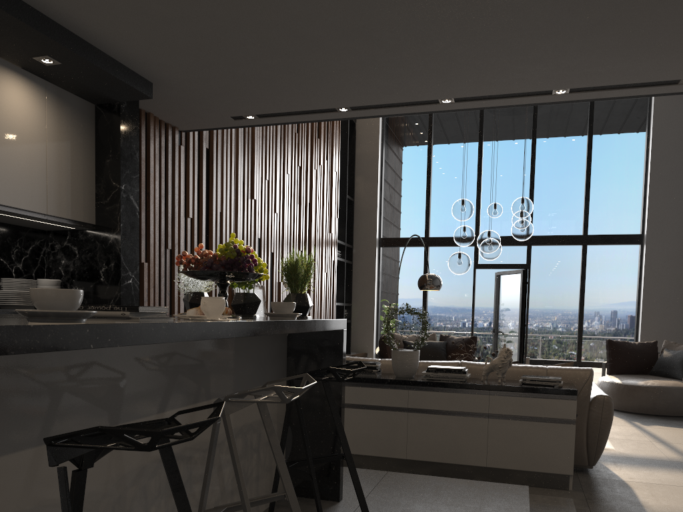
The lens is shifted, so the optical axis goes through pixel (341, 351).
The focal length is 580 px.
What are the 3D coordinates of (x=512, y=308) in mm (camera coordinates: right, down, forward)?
(2978, -743, 10164)

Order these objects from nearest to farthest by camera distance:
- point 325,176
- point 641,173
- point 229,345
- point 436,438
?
point 229,345
point 436,438
point 325,176
point 641,173

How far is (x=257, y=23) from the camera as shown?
2.98m

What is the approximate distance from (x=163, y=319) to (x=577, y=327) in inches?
363

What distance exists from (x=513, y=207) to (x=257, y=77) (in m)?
3.43

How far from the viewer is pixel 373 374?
4.47 m

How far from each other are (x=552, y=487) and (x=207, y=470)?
9.60 ft

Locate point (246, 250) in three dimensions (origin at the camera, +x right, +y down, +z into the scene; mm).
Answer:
(-399, -422, 2448)

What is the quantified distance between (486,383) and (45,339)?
3488 mm

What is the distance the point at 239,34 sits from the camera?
10.2 ft

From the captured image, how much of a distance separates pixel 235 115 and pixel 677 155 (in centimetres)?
748

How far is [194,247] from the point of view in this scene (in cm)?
505

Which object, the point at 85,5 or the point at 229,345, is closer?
the point at 229,345

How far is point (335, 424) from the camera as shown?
258 centimetres

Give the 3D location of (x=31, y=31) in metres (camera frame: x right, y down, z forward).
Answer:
(-1.55, -1.59, 2.91)

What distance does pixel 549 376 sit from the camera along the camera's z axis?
4.38 m

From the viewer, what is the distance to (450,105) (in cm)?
409

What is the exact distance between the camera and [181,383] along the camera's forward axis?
2.03 meters

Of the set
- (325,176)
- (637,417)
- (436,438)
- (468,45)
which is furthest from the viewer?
(325,176)

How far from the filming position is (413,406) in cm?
427

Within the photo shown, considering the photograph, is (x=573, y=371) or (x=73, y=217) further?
(x=573, y=371)

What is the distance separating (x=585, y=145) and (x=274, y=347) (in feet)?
28.2
